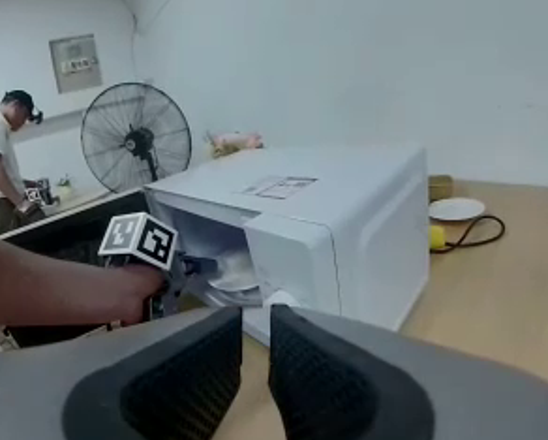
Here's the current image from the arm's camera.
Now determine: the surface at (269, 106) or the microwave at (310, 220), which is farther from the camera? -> The surface at (269, 106).
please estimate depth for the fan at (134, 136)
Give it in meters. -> Roughly 1.528 meters.
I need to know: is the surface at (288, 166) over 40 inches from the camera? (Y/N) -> N.
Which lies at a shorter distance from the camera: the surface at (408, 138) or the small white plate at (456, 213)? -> The small white plate at (456, 213).
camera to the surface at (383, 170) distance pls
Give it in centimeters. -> Roughly 31.7 centimeters.
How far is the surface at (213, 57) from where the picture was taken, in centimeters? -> Roughly 150.5 centimeters.
